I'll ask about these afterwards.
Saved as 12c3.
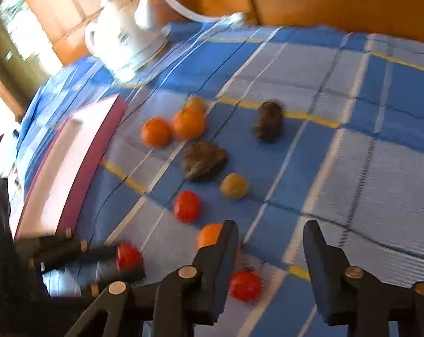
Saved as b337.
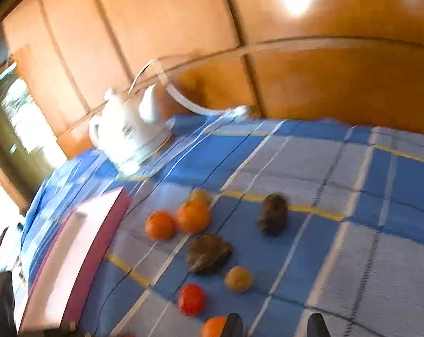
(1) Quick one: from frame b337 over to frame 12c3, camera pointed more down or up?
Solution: down
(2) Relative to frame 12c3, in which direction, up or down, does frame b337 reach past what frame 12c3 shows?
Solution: up
